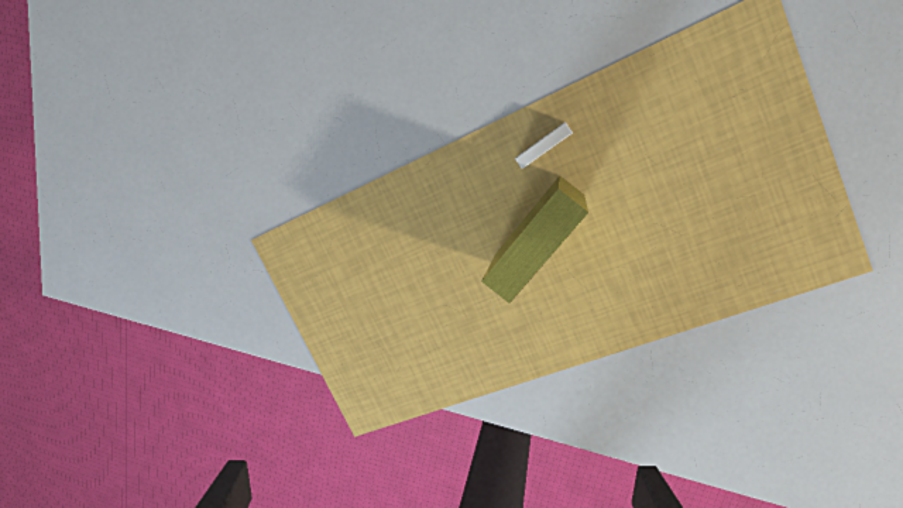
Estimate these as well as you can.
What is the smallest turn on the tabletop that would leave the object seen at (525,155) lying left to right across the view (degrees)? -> 37
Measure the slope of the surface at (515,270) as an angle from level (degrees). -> 0
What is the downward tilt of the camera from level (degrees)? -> 71
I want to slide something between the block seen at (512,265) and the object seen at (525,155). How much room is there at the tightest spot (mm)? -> 27
